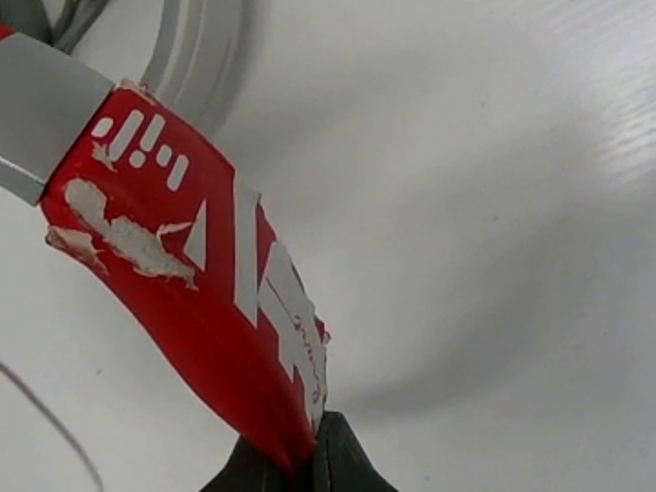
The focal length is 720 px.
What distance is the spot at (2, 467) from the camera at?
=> approx. 48.7 cm
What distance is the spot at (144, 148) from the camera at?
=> approx. 9.5 cm
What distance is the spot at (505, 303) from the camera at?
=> approx. 30.6 cm
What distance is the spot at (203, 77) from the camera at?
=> approx. 31.1 cm
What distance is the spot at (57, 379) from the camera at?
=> approx. 44.4 cm
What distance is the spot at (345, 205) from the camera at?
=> approx. 33.3 cm
